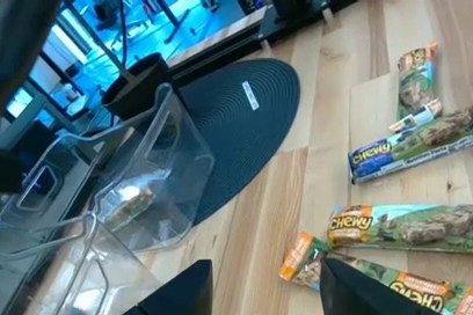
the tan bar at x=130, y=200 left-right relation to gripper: left
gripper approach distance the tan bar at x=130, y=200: 24 cm
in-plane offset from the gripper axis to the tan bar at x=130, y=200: 11 cm left, then 6 cm down
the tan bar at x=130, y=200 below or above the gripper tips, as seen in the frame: above
